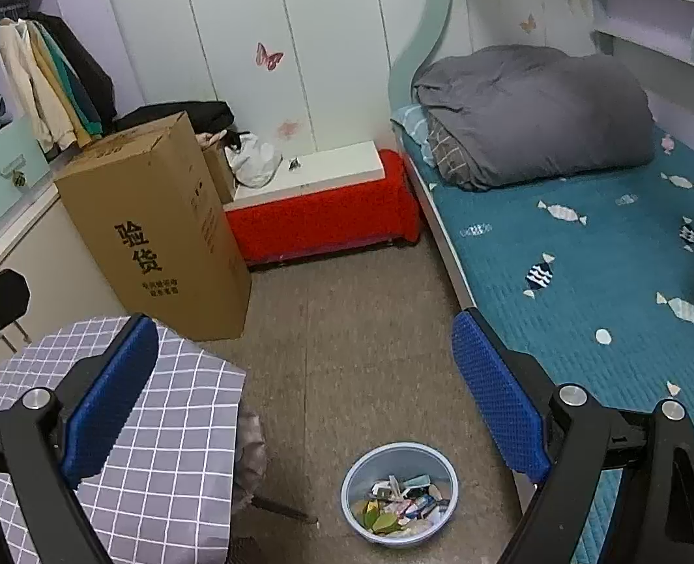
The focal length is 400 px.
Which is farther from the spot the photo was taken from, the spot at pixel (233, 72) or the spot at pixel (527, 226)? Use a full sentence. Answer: Comparing the spot at pixel (233, 72) with the spot at pixel (527, 226), the object at greater depth is the spot at pixel (233, 72).
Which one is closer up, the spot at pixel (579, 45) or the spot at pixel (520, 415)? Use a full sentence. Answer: Weighing the spot at pixel (579, 45) against the spot at pixel (520, 415) for camera distance, the nearer is the spot at pixel (520, 415).
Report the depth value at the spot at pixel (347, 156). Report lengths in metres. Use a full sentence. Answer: From the lens, the spot at pixel (347, 156) is about 1.72 m away.
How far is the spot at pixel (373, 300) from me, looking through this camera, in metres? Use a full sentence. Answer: The depth of the spot at pixel (373, 300) is 1.59 m.
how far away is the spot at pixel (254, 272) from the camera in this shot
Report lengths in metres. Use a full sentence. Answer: Judging by eye, the spot at pixel (254, 272) is 1.85 m from the camera.
